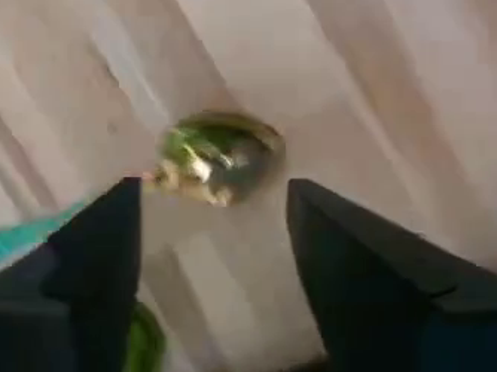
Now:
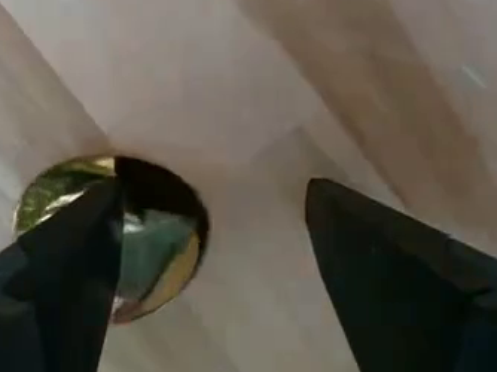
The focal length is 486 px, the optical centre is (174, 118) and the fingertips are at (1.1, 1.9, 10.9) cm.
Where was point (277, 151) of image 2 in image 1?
[328, 110]
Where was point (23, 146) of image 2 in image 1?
[178, 95]
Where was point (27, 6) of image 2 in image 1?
[198, 15]
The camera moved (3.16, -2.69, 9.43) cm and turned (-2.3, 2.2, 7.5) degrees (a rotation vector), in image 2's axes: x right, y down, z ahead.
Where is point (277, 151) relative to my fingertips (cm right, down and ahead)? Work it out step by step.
Match in image 1: (328, 110)
Lens distortion: small
Corrected for the turn = (328, 110) rotated by (2.3, -2.2, -7.5) degrees = (304, 72)
Shift in y = 72 - 151 = -79 px
Pixels from centre = 72 - 118 = -46 px
Depth = (focal length × move down - pixels from centre × move ahead) / shift = (486 × (-2.69) - (-46) × 9.43) / (-79) = (-1307.34 - (-433.78)) / (-79) = -873.56 / (-79) = 11.1 cm
Right of the camera = (x - centre x) × depth / focal length = (277 - 174) × 11.1 / 486 = 2.4 cm
Down from the camera = (y - centre y) × depth / focal length = (151 - 118) × 11.1 / 486 = 0.8 cm
From the fingertips = (right, down, depth) - fingertips = (2.4, 0.8, 11.1) - (1.1, 1.9, 10.9) = (1.3, -1.1, 0.2) cm
Would closing now pinch that exact spot? maybe
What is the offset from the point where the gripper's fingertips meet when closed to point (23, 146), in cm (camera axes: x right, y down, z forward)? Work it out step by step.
Match in image 1: (178, 95)
Lens distortion: small
Corrected for the turn = (178, 95) rotated by (2.3, -2.2, -7.5) degrees = (155, 76)
Shift in x = 155 - 23 = 132 px
Pixels from centre = 155 - 174 = -19 px
Depth = (focal length × move right - pixels from centre × move ahead) / shift = (486 × 3.16 - (-19) × 9.43) / 132 = (1535.76 - (-179.17)) / 132 = 1714.93 / 132 = 13.0 cm
Right of the camera = (x - centre x) × depth / focal length = (23 - 174) × 13.0 / 486 = -4.0 cm
Down from the camera = (y - centre y) × depth / focal length = (146 - 118) × 13.0 / 486 = 0.7 cm
From the fingertips = (right, down, depth) - fingertips = (-4.0, 0.7, 13.0) - (1.1, 1.9, 10.9) = (-5.1, -1.2, 2.1) cm
Would closing now pinch that exact spot? no
